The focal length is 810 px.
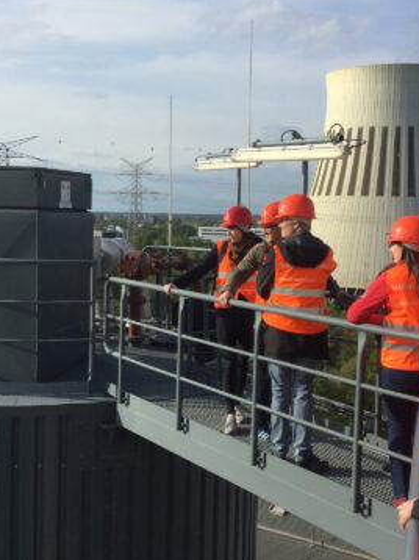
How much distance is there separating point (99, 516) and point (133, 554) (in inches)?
17.9

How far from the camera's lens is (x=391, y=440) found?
17.8 ft

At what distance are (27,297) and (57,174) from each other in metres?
1.08

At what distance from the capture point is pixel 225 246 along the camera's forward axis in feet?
25.4

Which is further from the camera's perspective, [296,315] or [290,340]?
[290,340]

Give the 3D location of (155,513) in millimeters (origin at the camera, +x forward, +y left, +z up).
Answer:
(6652, 445, -1930)

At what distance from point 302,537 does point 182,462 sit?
61.4 ft

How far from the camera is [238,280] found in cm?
662

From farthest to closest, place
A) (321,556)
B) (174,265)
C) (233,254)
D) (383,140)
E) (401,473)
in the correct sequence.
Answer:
(383,140)
(321,556)
(174,265)
(233,254)
(401,473)

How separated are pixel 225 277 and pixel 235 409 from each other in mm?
1659

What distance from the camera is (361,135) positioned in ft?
122

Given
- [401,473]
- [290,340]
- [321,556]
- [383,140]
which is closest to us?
[401,473]

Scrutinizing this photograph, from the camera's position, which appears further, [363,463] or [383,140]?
[383,140]

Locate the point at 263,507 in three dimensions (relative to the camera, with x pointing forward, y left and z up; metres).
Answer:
(26.12, -1.75, -7.39)

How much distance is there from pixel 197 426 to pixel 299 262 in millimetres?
1430

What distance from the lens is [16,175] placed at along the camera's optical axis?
664 cm

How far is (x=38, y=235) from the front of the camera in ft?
21.6

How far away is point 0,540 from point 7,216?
100 inches

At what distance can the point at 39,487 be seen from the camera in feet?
20.3

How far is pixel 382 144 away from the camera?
37.3 meters

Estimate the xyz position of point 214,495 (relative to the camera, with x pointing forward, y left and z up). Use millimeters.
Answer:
(7159, -49, -1911)

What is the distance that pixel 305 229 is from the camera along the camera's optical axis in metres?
6.29
